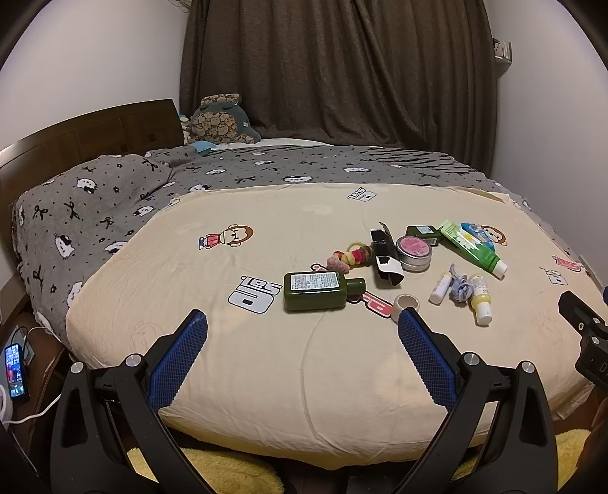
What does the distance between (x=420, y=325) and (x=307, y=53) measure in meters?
1.819

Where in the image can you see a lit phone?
(15, 371)

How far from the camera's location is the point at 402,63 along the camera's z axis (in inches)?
47.52

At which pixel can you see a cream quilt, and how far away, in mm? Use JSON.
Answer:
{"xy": [266, 361], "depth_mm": 235}

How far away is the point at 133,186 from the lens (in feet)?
2.367

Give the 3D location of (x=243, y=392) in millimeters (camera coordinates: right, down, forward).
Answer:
(-64, 155, 206)

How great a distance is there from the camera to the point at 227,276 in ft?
1.186

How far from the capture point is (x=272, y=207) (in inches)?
22.81

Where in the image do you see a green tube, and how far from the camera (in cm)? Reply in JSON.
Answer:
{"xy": [473, 247], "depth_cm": 35.1}

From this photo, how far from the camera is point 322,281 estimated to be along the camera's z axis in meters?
0.296

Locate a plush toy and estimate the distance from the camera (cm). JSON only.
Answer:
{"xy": [220, 122], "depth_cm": 146.9}

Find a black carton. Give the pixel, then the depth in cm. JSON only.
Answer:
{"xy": [386, 257], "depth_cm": 32.8}

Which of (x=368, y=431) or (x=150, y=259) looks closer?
(x=368, y=431)

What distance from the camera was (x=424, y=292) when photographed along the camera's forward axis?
306 mm

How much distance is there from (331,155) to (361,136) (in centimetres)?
58.3

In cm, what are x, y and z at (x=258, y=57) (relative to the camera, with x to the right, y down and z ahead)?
(-33.8, -140.1, 131.6)

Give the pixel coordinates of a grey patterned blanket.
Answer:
[95,213]

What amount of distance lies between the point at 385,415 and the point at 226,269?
318 millimetres

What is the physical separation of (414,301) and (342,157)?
0.833 m

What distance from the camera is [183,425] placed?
7.09 inches

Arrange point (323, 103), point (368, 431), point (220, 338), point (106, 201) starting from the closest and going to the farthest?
point (368, 431) → point (220, 338) → point (106, 201) → point (323, 103)

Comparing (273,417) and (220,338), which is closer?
(273,417)

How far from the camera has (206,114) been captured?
1430mm
